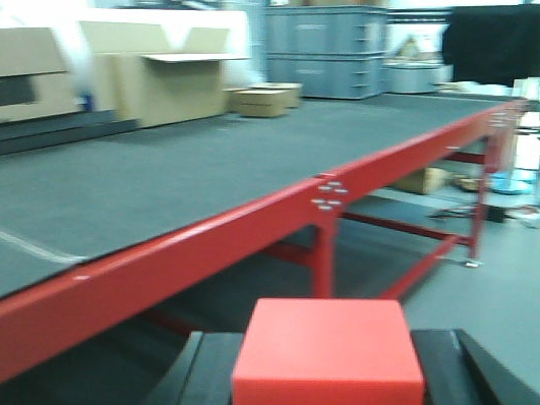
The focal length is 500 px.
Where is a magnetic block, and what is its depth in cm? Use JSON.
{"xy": [326, 391], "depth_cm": 6.4}
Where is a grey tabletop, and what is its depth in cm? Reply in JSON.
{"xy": [150, 173], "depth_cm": 104.8}
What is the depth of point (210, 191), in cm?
100.4
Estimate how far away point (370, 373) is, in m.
0.068
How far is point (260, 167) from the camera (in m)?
1.033
